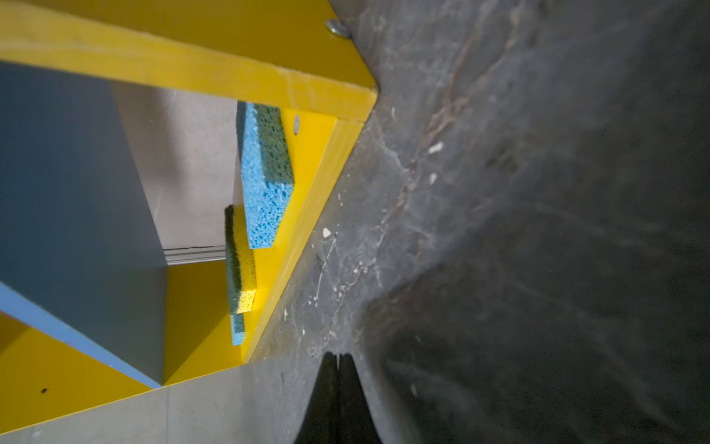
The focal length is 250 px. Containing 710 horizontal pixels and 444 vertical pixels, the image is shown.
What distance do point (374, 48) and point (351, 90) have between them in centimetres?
2.1

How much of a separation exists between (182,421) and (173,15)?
88.3 centimetres

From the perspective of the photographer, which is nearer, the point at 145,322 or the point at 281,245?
the point at 281,245

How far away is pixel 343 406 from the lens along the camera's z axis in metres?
0.068

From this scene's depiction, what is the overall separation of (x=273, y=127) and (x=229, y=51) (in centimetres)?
8.5

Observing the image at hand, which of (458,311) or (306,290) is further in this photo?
(306,290)

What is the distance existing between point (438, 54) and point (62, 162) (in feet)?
0.692

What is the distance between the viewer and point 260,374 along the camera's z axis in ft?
1.118

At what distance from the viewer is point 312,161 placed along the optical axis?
0.111 meters

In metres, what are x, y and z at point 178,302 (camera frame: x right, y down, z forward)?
(-0.297, 0.139, 0.463)

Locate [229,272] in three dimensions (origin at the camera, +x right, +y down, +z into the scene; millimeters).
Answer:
(-125, 53, 284)

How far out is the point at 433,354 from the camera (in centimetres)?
6.9

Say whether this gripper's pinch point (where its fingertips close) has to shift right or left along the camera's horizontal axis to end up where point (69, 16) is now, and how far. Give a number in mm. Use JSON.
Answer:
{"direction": "left", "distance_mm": 52}

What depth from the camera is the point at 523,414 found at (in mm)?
49

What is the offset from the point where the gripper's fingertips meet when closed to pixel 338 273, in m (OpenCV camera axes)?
(0.001, -0.028, 0.025)

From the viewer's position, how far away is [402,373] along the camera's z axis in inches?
3.19

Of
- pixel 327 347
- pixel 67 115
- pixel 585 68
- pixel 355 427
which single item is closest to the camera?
pixel 585 68

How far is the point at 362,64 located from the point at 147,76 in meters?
0.066

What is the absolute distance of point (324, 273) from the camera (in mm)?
135

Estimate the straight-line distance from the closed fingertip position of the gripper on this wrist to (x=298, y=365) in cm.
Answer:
10.3

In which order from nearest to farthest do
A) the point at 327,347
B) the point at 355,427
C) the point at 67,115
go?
the point at 355,427 → the point at 327,347 → the point at 67,115

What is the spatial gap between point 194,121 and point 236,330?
14.19 inches

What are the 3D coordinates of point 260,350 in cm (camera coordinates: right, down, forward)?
(-10.4, 16.0, 33.2)

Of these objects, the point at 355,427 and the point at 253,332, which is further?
the point at 253,332

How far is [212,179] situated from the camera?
1.966ft

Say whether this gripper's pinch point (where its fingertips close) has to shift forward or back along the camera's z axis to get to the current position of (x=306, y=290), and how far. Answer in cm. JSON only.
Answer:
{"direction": "forward", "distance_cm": 6.7}

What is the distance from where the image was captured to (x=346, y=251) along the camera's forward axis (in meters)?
0.112
